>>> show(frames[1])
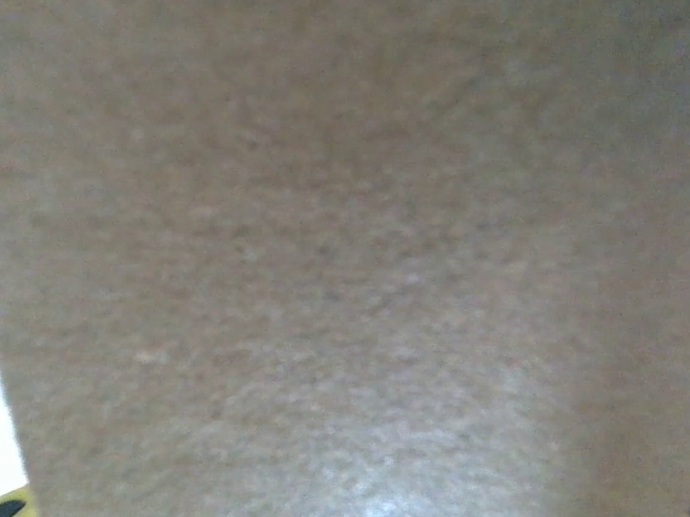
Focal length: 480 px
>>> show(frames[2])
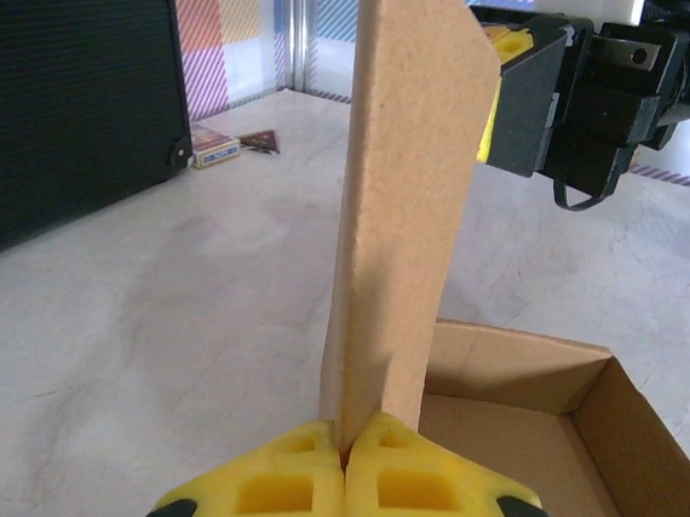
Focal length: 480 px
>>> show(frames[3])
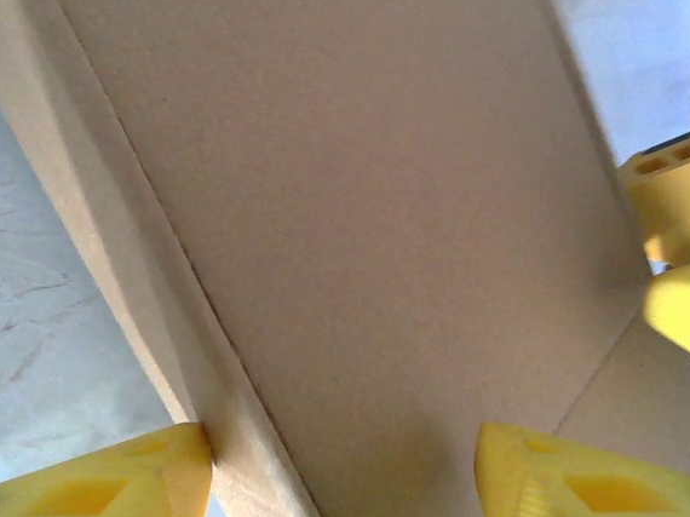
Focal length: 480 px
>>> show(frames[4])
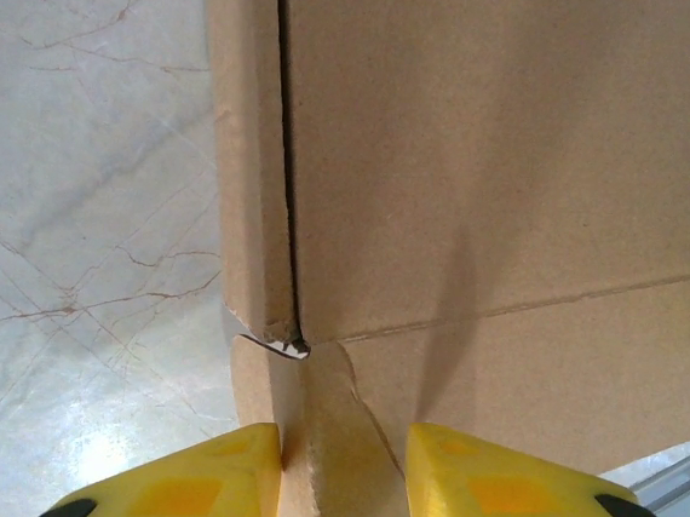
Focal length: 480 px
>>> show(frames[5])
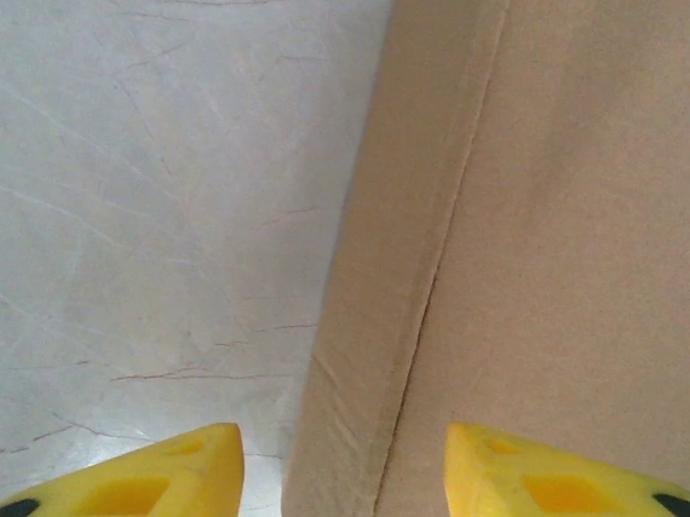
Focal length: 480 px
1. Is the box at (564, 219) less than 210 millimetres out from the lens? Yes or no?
yes
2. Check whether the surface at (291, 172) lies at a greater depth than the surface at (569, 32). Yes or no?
yes
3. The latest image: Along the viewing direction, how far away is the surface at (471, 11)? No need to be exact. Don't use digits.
ninety-six millimetres
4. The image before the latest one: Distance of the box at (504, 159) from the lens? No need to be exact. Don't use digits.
ninety-six millimetres
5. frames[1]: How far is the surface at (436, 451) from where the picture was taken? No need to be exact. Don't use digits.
forty-nine millimetres
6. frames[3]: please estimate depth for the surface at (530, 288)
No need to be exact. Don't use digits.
one hundred twenty-one millimetres
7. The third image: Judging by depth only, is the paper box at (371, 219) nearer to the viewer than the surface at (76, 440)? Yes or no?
yes
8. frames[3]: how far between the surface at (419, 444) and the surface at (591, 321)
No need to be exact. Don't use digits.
seventy millimetres
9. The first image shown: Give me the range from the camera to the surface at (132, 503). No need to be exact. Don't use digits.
forty-nine millimetres
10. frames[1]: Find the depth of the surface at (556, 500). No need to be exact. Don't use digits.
fifty-two millimetres
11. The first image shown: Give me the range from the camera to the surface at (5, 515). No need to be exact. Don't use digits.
fifty-nine millimetres
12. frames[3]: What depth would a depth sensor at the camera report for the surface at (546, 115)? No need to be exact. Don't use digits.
one hundred forty-three millimetres
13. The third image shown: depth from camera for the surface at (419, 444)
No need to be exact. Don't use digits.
ninety millimetres
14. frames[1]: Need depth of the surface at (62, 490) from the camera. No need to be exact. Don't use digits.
forty-nine millimetres
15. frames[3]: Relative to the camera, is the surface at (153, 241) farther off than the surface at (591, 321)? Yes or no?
no
